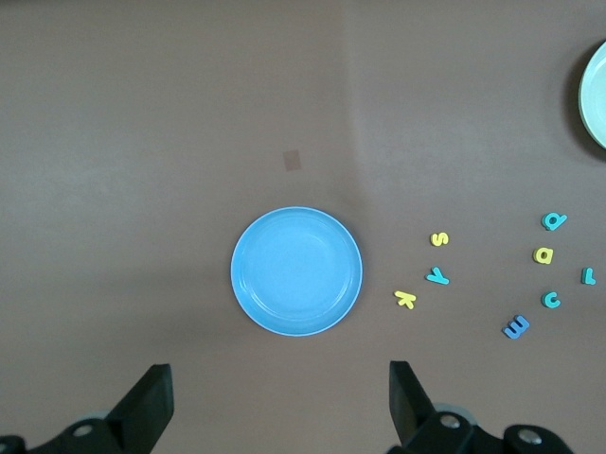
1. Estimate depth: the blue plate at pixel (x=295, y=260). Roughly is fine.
57 centimeters
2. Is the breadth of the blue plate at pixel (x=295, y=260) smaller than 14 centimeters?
No
